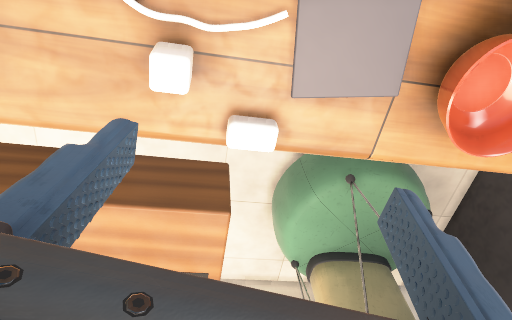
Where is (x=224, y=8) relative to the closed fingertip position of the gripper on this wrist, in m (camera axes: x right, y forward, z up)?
(-0.031, 0.149, 0.136)

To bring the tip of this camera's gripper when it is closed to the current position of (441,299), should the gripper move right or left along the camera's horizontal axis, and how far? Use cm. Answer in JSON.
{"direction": "right", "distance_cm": 5.2}

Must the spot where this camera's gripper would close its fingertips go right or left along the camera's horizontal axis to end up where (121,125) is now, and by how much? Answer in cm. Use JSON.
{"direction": "left", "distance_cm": 5.6}

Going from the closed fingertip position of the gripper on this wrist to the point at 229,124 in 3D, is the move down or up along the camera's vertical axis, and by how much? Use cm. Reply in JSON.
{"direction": "up", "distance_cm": 4.1}

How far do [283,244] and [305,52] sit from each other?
0.932m

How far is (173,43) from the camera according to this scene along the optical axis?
30.8 centimetres

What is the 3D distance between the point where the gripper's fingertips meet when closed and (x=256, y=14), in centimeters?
20.3

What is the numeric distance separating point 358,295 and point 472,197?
2.162 ft

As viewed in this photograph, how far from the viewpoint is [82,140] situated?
112.1cm

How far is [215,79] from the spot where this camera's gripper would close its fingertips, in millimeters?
203

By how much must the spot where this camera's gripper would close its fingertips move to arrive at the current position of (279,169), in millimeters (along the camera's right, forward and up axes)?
(79, 1093, -27)

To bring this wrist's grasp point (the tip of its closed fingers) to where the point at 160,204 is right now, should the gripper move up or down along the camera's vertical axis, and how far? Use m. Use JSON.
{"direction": "down", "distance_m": 0.053}

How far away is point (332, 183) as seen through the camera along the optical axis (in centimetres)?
104.8

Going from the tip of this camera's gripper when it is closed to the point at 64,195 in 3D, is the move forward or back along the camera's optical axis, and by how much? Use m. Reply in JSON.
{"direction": "back", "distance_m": 0.059}

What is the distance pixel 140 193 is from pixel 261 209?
0.887 metres

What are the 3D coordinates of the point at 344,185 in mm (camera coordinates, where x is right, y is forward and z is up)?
(262, 1041, -75)

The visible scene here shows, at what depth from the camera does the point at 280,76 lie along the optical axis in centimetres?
33.8

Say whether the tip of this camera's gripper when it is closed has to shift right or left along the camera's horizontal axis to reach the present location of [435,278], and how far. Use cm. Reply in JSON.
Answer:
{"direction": "right", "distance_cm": 5.3}

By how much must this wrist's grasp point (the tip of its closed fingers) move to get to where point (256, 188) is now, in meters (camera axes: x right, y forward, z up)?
(-0.002, 1.129, -0.097)

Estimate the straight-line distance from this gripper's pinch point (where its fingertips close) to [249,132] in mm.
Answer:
190
